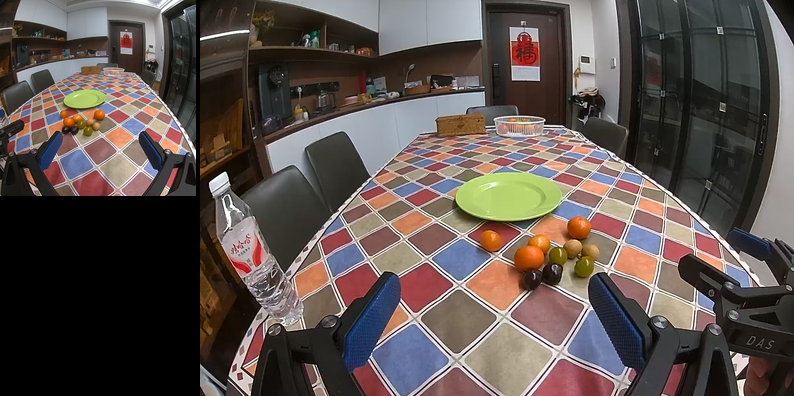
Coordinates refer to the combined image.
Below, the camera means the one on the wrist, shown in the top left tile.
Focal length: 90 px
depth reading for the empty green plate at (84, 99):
50 cm
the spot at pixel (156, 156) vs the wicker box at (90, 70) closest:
the spot at pixel (156, 156)
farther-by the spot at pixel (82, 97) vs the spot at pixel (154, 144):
44 cm
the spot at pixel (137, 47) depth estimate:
215 cm
